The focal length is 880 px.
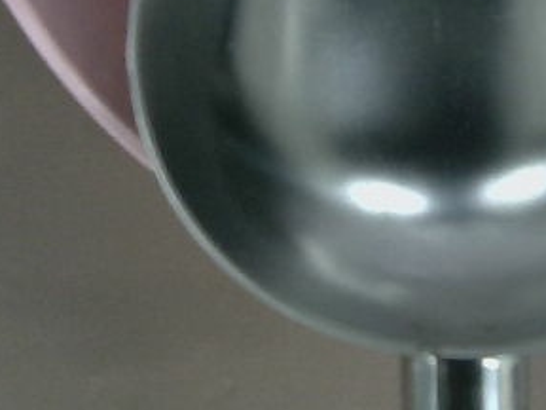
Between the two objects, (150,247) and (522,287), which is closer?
(522,287)

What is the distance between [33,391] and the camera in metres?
0.258

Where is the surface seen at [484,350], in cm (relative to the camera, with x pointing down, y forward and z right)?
(1.9, 11.7, 2.8)

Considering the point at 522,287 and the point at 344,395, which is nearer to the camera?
the point at 522,287

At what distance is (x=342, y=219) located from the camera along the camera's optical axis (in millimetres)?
139

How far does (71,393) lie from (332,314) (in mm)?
144

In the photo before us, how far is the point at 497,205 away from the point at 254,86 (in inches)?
1.70

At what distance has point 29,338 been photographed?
0.256 metres

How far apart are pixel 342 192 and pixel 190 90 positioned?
2.9 centimetres

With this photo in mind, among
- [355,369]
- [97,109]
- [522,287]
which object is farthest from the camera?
[355,369]

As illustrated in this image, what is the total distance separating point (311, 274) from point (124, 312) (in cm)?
12.6

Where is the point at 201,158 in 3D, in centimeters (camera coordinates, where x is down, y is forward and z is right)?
(-0.7, 13.9, -1.1)

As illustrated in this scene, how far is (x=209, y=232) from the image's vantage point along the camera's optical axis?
0.139 metres

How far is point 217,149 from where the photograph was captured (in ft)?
0.458

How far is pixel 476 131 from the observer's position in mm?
137

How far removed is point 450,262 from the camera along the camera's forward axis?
134 mm

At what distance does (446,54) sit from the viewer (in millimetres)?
138

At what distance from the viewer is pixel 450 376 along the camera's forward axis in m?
0.118

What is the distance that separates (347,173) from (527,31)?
0.037m

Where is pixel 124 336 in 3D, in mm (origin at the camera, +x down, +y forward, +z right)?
(36, 253, -40)

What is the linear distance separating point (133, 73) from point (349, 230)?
42mm

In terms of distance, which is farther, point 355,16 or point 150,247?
point 150,247

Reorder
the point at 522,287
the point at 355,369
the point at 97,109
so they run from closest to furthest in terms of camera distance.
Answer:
the point at 522,287, the point at 97,109, the point at 355,369
